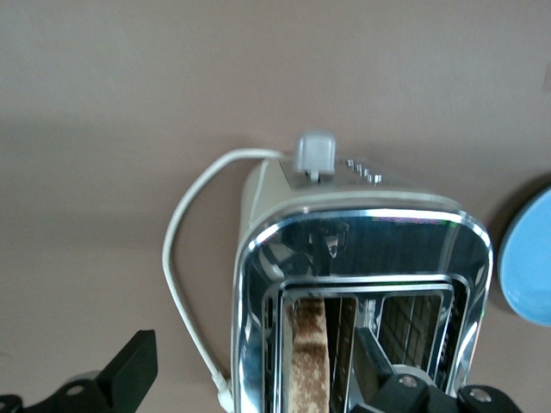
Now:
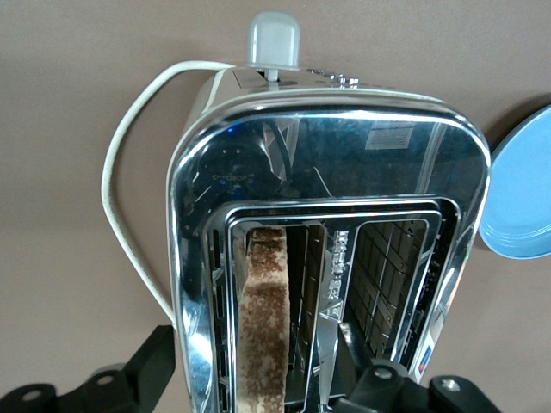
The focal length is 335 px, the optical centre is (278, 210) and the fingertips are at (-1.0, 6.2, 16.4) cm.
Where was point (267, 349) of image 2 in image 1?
[312, 397]
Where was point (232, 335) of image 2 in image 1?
[279, 386]
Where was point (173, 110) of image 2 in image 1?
[226, 188]
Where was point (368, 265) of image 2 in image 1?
[395, 329]
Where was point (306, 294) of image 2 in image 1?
[340, 353]
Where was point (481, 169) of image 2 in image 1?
[483, 254]
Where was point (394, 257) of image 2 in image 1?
[417, 322]
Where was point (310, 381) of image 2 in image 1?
out of view
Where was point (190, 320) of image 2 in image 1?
[245, 373]
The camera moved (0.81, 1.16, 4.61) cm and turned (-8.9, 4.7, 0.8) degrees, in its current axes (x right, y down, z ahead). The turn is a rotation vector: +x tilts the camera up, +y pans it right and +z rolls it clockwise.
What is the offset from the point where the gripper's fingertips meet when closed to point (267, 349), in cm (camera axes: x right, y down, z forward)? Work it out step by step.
In image 1: (312, 397)
Lens distortion: small
With the camera's turn undone = (312, 397) rotated by (8.9, -4.7, -0.8) degrees = (285, 333)
Shift in x = 285 - 267 = 18 px
Pixels from centre = 285 - 278 = 7 px
Depth = (focal length × move right - pixels from centre × move ahead) / shift = (335 × 0.81 - 7 × 4.61) / 18 = (271.35 - 32.27) / 18 = 239.08 / 18 = 13.3 cm
Right of the camera = (x - centre x) × depth / focal length = (267 - 278) × 13.3 / 335 = -0.4 cm
Down from the camera = (y - centre y) × depth / focal length = (349 - 210) × 13.3 / 335 = 5.5 cm
From the fingertips = (right, down, depth) - fingertips = (-0.4, 5.5, 13.3) - (-1.0, 6.2, 16.4) = (0.6, -0.7, -3.1) cm
Between the fingers? maybe
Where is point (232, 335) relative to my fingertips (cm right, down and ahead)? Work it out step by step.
In image 1: (279, 386)
Lens distortion: small
With the camera's turn undone = (279, 386) rotated by (8.9, -4.7, -0.8) degrees = (254, 325)
Shift in x = 254 - 232 = 22 px
Pixels from centre = 254 - 278 = -24 px
Depth = (focal length × move right - pixels from centre × move ahead) / shift = (335 × 0.81 - (-24) × 4.61) / 22 = (271.35 - (-110.64)) / 22 = 381.99 / 22 = 17.4 cm
Right of the camera = (x - centre x) × depth / focal length = (232 - 278) × 17.4 / 335 = -2.4 cm
Down from the camera = (y - centre y) × depth / focal length = (335 - 210) × 17.4 / 335 = 6.5 cm
From the fingertips = (right, down, depth) - fingertips = (-2.4, 6.5, 17.4) - (-1.0, 6.2, 16.4) = (-1.4, 0.3, 1.0) cm
Between the fingers? maybe
